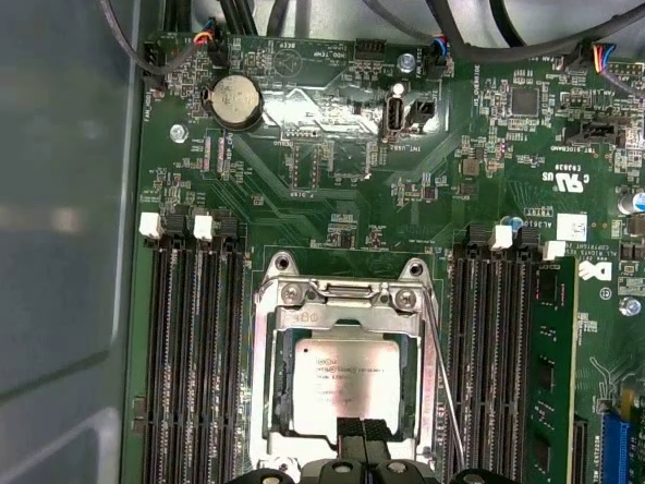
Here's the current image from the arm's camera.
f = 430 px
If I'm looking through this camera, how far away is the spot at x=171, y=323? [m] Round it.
0.18 m
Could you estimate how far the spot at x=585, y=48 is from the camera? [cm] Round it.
17 cm
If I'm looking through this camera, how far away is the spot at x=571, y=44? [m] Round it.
0.18 m
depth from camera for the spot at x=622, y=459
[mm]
167 mm
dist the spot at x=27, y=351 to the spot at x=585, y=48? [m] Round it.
0.22 m
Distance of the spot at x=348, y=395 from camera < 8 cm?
No
